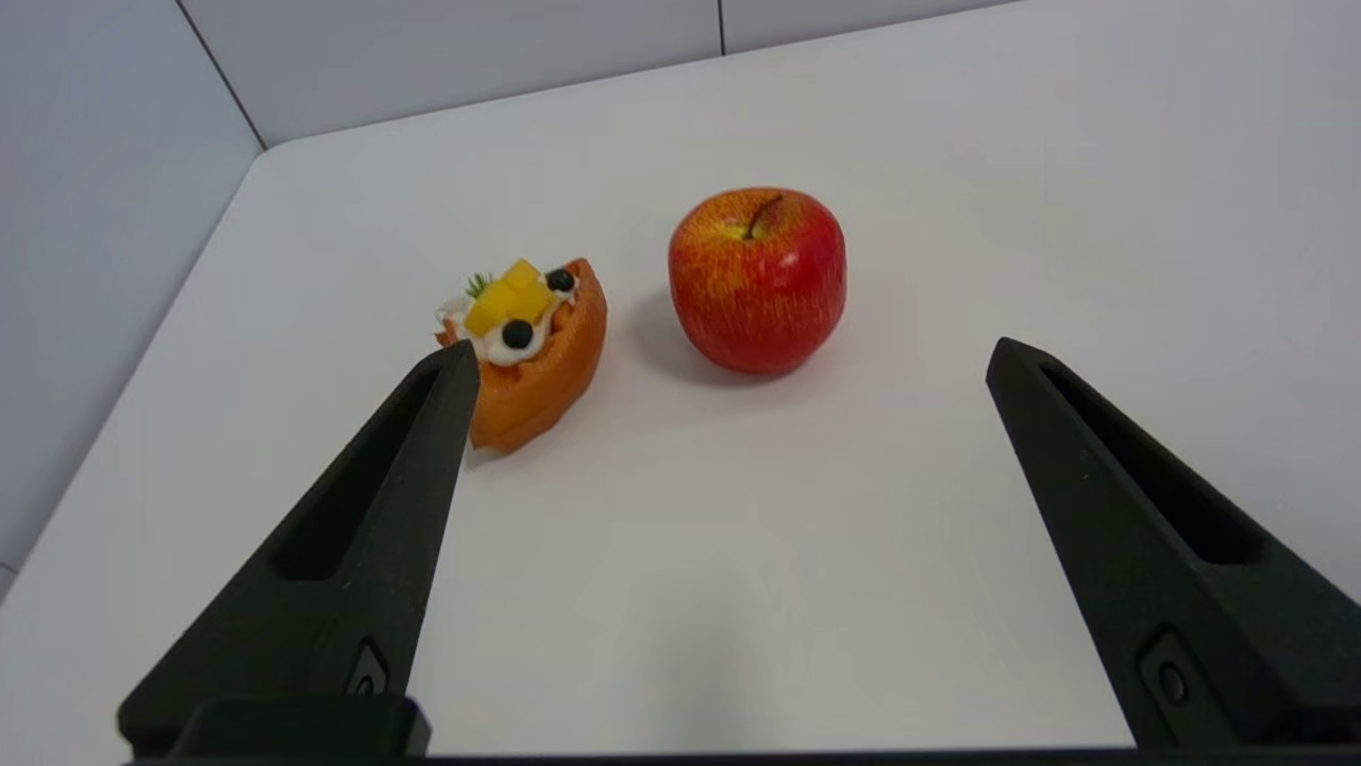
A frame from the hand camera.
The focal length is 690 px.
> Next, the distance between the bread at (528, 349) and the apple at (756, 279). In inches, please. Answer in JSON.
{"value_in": 3.9}
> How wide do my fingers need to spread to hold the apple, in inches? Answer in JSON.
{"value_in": 2.9}
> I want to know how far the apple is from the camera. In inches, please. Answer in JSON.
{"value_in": 10.7}
